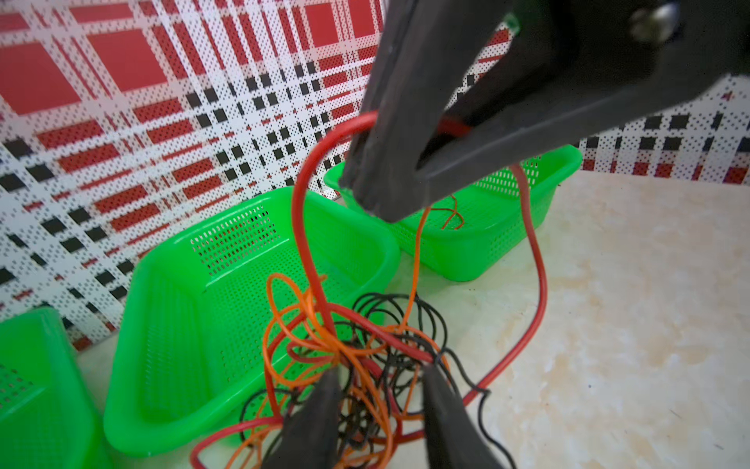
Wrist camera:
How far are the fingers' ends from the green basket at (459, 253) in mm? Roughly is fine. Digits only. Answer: 222
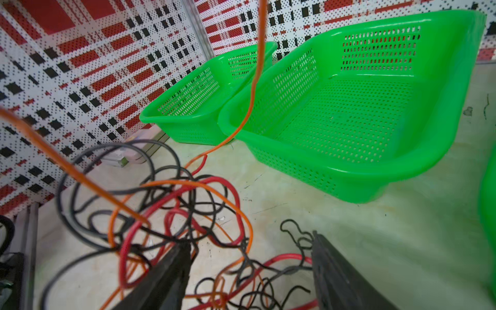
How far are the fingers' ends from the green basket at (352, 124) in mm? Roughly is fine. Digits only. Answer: 291
